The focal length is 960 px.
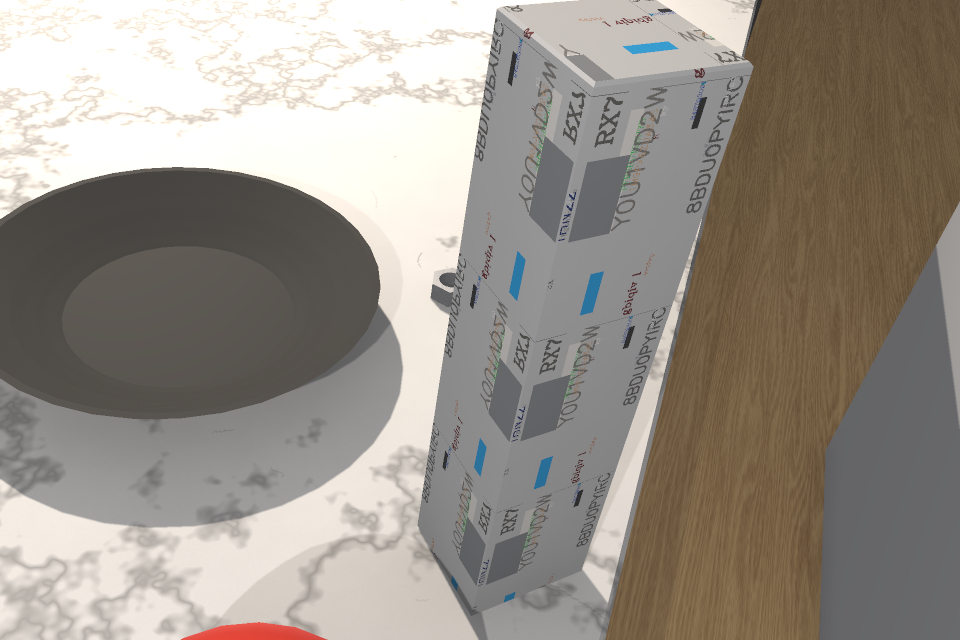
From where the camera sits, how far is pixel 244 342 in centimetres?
38.1

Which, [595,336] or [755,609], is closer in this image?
[595,336]

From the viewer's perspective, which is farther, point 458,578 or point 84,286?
point 84,286

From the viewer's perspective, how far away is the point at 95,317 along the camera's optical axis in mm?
380

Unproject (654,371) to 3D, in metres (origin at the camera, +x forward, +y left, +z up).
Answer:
(0.408, -0.075, -0.022)

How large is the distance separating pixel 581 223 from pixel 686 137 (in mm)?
30

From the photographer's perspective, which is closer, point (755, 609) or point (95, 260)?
point (95, 260)

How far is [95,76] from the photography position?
53.7 centimetres

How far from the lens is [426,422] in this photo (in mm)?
366

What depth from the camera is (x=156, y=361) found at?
0.366 m

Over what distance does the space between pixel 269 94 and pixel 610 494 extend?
324 millimetres

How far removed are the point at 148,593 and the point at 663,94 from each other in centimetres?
21.4

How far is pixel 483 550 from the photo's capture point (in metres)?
0.283

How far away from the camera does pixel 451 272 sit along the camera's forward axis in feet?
1.404

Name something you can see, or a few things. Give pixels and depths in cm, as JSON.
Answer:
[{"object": "plate", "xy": [178, 292], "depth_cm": 39.9}]

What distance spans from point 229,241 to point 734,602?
87.3cm

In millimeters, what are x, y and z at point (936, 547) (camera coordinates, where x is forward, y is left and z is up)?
(830, -396, -198)

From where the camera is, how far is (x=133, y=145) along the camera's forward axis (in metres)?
0.488
